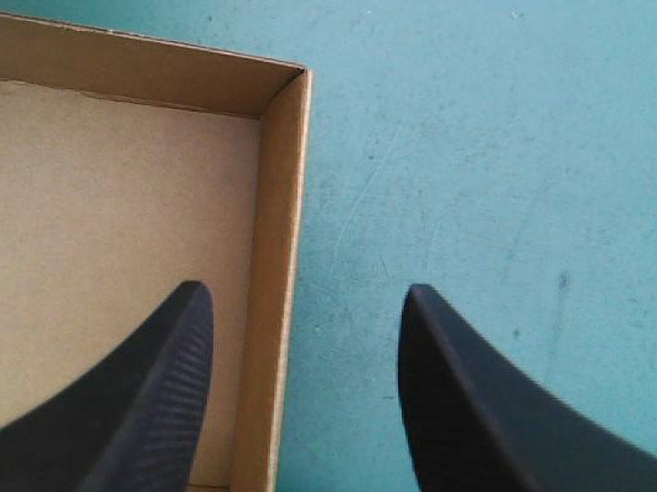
Question: how far forward must the claw go to be level with the box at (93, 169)
Give it in centimeters. A rough figure will do. Don't use digits.
Answer: eighteen centimetres

Question: In the photo, does the box appear to the left of the hand? (Y/N)
Answer: Y

